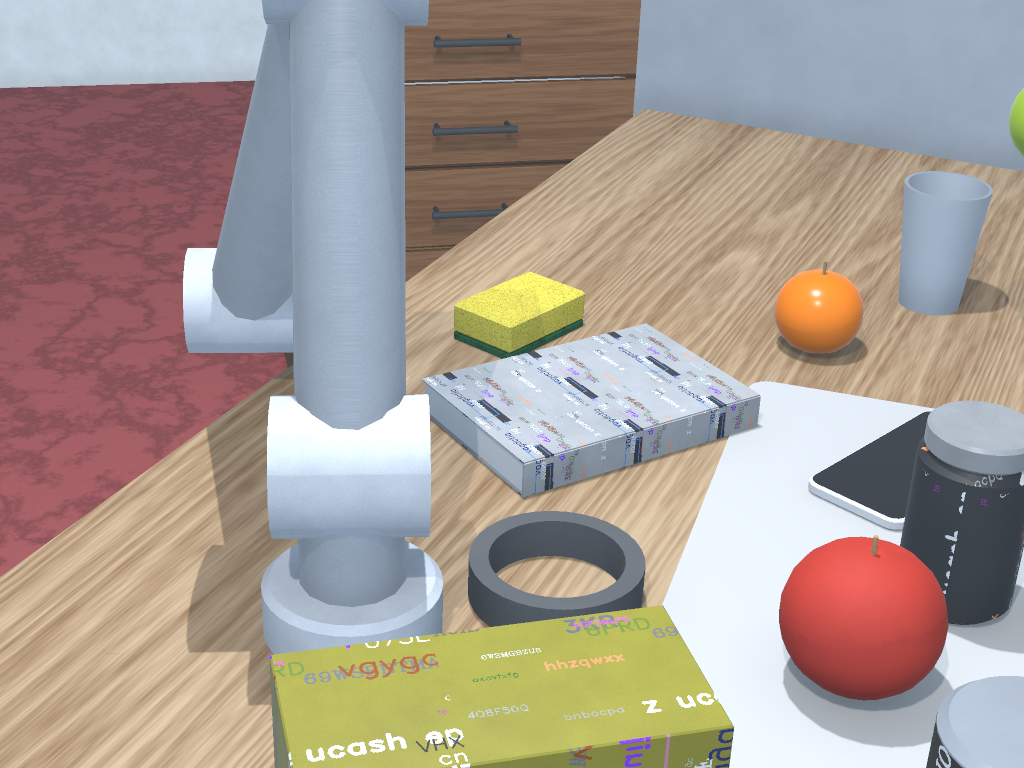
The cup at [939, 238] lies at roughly 1180 millimeters from the camera.
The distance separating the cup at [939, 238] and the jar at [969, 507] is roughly 425 millimeters.
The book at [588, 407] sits 1003 millimeters from the camera.
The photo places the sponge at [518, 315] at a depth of 1118 millimeters.
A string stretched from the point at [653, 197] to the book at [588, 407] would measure 479 millimeters.
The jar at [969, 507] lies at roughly 804 millimeters from the camera.
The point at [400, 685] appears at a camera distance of 627 millimeters.
